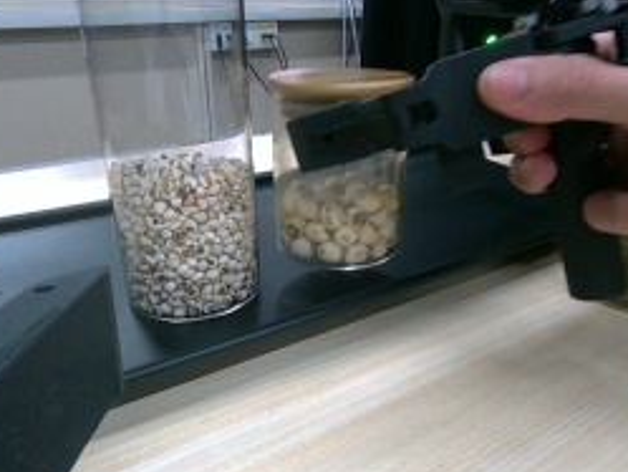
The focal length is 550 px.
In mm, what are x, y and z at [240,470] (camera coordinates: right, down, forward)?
(-27, 86, 199)

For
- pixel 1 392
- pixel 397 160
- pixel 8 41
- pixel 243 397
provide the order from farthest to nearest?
pixel 8 41 > pixel 397 160 > pixel 243 397 > pixel 1 392

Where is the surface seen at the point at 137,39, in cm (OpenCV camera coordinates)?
(-6.9, -7.7, 21.8)

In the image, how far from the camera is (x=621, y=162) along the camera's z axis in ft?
0.711

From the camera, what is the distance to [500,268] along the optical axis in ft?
1.148

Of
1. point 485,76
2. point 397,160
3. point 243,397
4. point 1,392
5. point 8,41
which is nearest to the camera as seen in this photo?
point 1,392

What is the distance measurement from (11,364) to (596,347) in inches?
10.79

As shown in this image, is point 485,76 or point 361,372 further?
point 361,372

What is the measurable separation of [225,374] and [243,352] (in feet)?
0.058

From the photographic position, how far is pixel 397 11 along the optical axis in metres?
1.489

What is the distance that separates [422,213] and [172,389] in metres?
0.237

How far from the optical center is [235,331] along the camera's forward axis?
0.258 m

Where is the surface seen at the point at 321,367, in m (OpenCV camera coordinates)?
(0.004, 0.062, 0.256)

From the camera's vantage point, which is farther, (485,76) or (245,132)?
(245,132)

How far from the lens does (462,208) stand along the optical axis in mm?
421

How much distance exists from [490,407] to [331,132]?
0.440ft

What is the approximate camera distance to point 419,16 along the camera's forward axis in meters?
1.377

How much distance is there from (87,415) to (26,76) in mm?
1952

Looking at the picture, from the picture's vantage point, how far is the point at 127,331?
0.260 metres

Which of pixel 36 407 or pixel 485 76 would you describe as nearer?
pixel 36 407

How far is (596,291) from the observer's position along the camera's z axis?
0.235 m

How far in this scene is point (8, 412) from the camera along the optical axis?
0.067m

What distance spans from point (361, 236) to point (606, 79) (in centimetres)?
14.7
